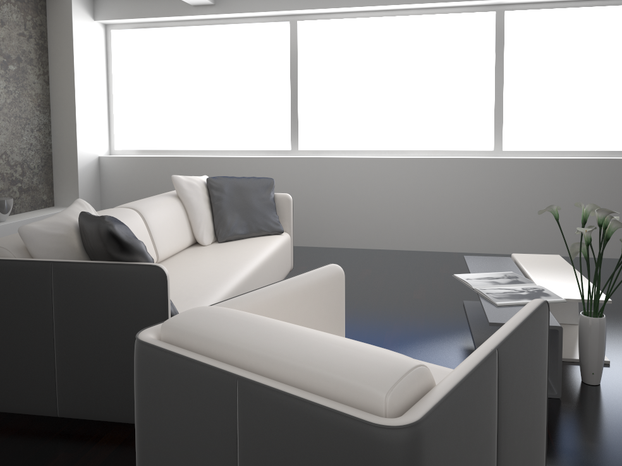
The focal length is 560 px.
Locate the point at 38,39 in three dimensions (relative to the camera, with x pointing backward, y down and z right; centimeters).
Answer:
(-516, -184, -260)

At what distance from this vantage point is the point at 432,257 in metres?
4.98

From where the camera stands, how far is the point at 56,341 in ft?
7.17

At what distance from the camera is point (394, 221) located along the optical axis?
206 inches

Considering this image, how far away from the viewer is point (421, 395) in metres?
1.11

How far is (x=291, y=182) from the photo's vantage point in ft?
17.6

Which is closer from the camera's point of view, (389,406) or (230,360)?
(389,406)

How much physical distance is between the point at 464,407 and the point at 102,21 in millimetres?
5649

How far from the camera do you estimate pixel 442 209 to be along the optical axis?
511 cm

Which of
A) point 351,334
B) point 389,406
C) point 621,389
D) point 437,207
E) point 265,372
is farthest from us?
point 437,207

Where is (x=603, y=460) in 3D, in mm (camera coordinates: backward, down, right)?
(-2026, 779, 1012)

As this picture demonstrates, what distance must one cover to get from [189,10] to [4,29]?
5.37 feet

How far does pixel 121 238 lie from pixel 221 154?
3.74 m

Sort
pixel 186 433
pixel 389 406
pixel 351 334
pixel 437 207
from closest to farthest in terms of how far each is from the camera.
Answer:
pixel 389 406, pixel 186 433, pixel 351 334, pixel 437 207

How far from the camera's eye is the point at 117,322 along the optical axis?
212 centimetres

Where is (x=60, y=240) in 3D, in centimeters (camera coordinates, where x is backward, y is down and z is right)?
(-235, 3, -104)

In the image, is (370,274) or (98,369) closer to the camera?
(98,369)

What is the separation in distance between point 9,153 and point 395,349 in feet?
12.8

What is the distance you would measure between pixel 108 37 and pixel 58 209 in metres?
1.91

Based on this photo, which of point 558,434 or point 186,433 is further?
point 558,434

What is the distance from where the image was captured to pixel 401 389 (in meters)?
1.05

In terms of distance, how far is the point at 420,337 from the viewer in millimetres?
3141

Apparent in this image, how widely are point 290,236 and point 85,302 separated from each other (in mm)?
2215
